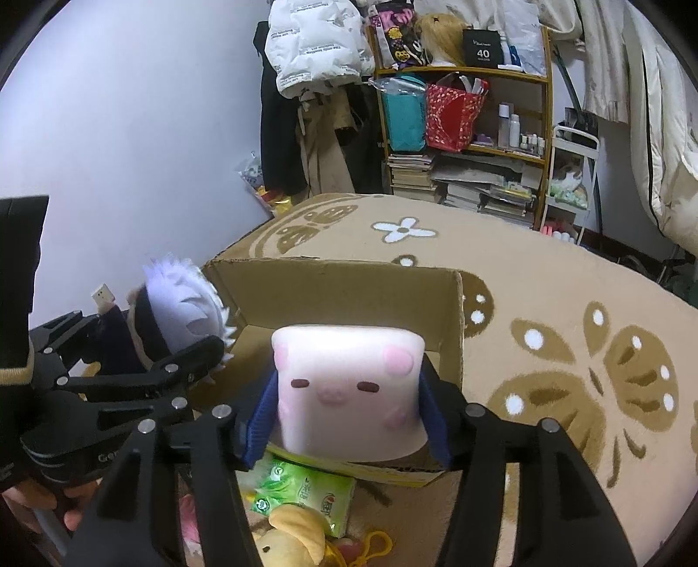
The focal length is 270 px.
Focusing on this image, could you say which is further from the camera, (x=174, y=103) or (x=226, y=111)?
(x=226, y=111)

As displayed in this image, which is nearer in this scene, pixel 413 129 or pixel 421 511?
pixel 421 511

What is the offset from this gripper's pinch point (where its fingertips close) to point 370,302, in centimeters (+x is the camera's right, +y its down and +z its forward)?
(1.8, -2.5, 10.8)

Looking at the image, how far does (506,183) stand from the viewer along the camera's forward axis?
0.909 m

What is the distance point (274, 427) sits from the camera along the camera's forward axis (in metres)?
0.094

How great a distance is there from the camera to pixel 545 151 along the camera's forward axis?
2.255 ft

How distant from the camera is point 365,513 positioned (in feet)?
0.539

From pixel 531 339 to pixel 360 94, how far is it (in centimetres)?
123.4

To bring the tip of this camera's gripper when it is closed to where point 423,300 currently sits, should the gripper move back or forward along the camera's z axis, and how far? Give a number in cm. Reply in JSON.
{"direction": "forward", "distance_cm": 8.8}

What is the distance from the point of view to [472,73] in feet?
2.157

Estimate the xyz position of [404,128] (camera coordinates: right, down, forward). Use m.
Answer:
(0.218, -0.631, 0.901)

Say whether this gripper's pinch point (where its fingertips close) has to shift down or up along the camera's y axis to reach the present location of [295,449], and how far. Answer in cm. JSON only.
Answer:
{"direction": "down", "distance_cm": 2.7}

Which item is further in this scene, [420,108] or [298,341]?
[420,108]

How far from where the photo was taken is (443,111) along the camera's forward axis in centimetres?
75.9

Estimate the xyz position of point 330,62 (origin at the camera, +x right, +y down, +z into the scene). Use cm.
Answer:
(-5.5, -71.6, 62.3)

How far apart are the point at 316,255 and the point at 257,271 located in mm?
178

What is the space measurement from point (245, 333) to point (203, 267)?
106 mm

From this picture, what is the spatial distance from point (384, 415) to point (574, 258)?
453mm

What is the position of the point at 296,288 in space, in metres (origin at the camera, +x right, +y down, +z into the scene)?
(-0.049, -0.001, 0.252)

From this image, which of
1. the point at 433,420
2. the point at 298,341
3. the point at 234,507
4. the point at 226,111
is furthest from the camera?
the point at 226,111

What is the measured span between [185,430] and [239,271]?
0.210 metres

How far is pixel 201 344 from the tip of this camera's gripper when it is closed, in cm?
8.5

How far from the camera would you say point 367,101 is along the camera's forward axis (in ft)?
3.416

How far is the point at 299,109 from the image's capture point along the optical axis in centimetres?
90.9

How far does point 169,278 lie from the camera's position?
14.8cm

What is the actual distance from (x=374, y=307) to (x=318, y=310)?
0.060m

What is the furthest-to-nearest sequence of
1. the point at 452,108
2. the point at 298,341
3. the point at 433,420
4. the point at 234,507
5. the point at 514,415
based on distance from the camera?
the point at 452,108 → the point at 514,415 → the point at 298,341 → the point at 433,420 → the point at 234,507
